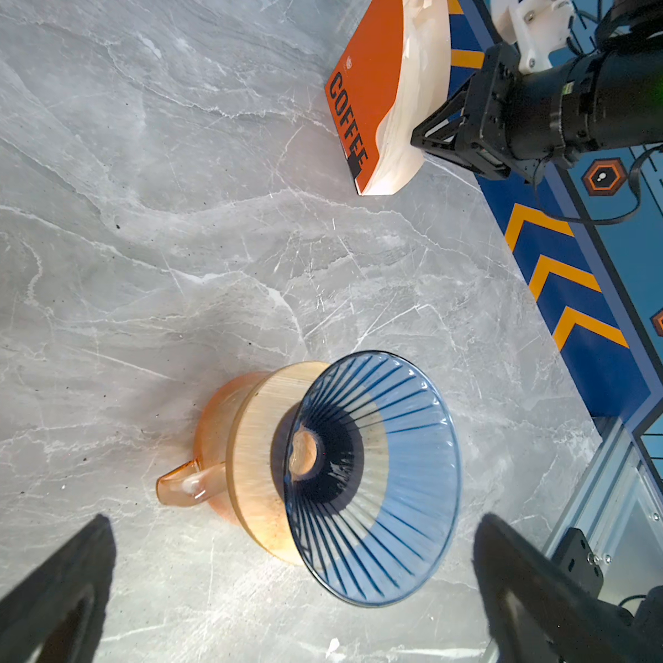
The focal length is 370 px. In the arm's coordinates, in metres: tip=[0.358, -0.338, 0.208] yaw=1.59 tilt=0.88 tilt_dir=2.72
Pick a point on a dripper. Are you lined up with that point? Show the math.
Dripper: at (388, 477)
Going straight down, the gripper lands at: (188, 494)
Error right in the picture ≈ 0.097 m
Error up in the picture ≈ 0.007 m
Picture right, in the arm's axes = (cos(yaw), sin(yaw)) = (cos(1.59), sin(1.59)) = (-0.019, 1.000)
Picture up, in the arm's axes = (-sin(yaw), cos(yaw)) = (-1.000, -0.019)
Move = error right * picture right + error up * picture up = 0.097 * (-0.019, 1.000) + 0.007 * (-1.000, -0.019) = (-0.009, 0.097) m
Goal = tip + move = (0.358, -0.338) + (-0.009, 0.097) = (0.349, -0.241) m
Length of the move = sqrt((-0.009)^2 + 0.097^2) = 0.097 m
Lined up (within 0.02 m)? 0.097 >= 0.02, so no
